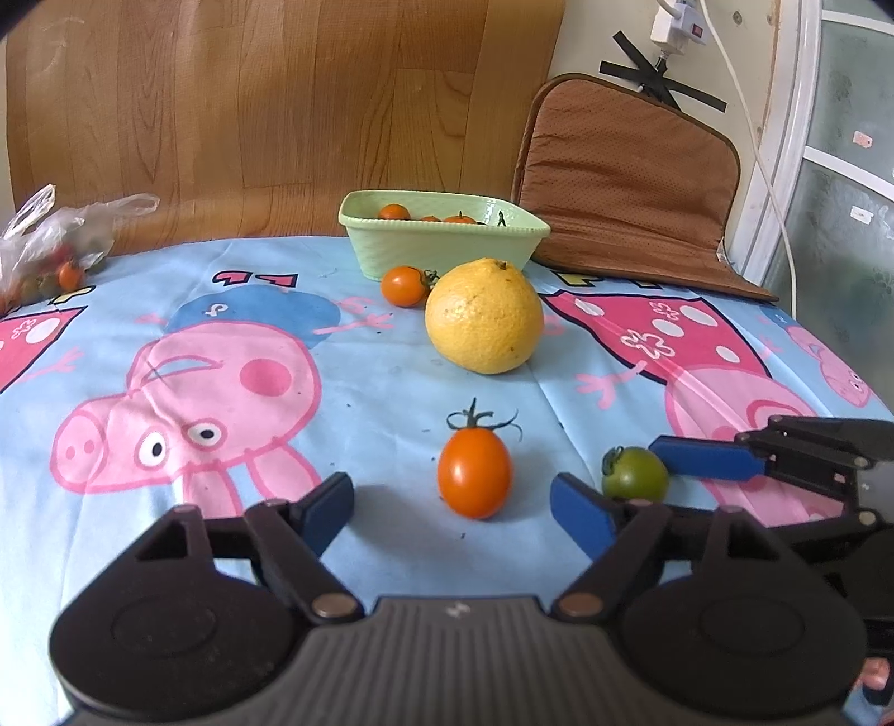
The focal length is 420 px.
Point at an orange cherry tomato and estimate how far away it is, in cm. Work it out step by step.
Location: (474, 475)
Edge pixels: (440, 454), (512, 464)
Apparent size = sqrt((512 - 440)^2 + (464 - 454)^2) = 73 px
Physical size: about 2.6 cm
Depth = focal length * physical size / apparent size = 420 * 2.6 / 73 = 15.0 cm
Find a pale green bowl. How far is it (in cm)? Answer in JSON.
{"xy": [447, 252], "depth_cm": 30.2}
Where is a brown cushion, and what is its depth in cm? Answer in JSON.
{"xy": [626, 185], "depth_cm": 47.3}
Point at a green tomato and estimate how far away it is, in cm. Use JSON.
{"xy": [636, 473], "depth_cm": 15.2}
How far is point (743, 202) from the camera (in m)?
0.530
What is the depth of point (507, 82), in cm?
38.2
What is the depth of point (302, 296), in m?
0.283
